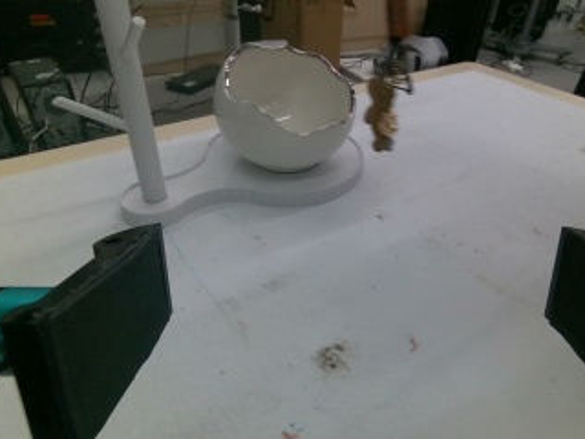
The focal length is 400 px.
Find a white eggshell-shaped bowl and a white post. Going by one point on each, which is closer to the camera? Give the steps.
White eggshell-shaped bowl: pixel (284, 110), depth ≈ 42.7 cm
White post: pixel (136, 110), depth ≈ 29.7 cm
Compare the depths: 29.7 < 42.7
Closer to the camera: white post
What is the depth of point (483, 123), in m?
0.567
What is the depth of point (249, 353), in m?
0.248
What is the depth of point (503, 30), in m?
3.472
